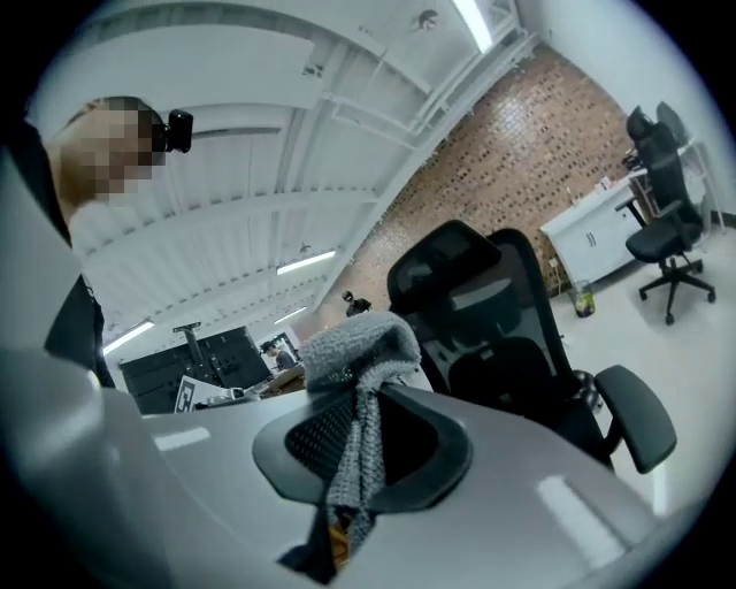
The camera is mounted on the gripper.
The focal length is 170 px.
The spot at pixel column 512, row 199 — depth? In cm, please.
Roughly 163.8 cm.
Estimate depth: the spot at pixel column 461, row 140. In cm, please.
Roughly 173.3 cm.
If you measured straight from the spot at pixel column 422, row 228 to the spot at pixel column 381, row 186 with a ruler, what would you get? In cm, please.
Roughly 106.6 cm.
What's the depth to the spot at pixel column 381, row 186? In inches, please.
Roughly 111.1 in.
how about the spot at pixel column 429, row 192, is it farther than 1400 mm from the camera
Yep.
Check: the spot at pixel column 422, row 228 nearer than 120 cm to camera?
Nope.
